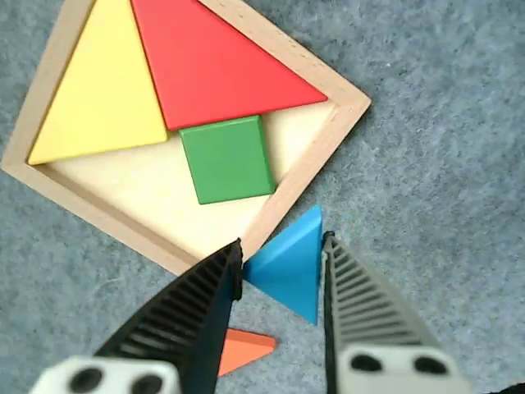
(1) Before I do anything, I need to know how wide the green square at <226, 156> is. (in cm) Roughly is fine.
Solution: Something like 4 centimeters.
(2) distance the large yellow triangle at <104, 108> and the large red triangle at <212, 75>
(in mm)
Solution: Just about 48 millimeters.
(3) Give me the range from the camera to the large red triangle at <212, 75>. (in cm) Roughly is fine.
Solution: Its depth is about 15 centimeters.
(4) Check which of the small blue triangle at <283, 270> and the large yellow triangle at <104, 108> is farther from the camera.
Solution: the large yellow triangle
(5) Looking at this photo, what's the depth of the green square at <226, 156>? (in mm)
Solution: Approximately 160 millimeters.
